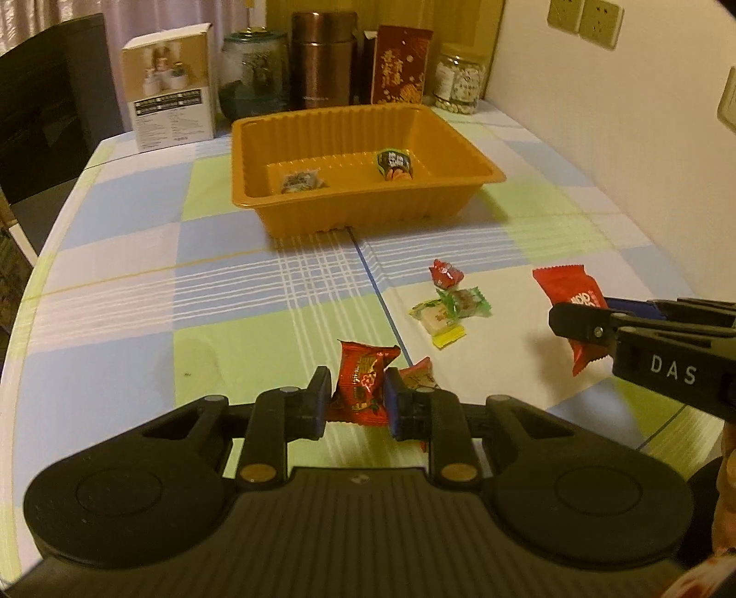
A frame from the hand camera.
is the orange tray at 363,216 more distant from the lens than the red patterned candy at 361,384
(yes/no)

yes

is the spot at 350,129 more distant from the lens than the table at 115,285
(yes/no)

yes

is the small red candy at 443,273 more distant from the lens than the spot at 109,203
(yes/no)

no

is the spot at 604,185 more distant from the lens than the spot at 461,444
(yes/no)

yes

